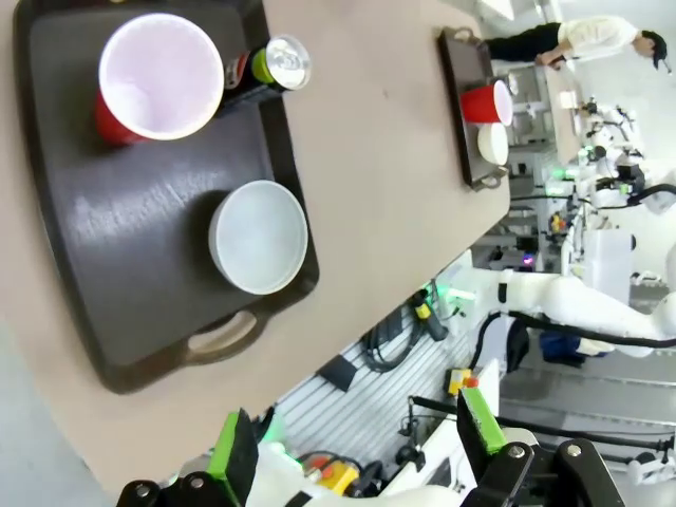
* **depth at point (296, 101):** 0.47 m.
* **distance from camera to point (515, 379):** 3.33 m.
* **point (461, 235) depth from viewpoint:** 0.84 m.
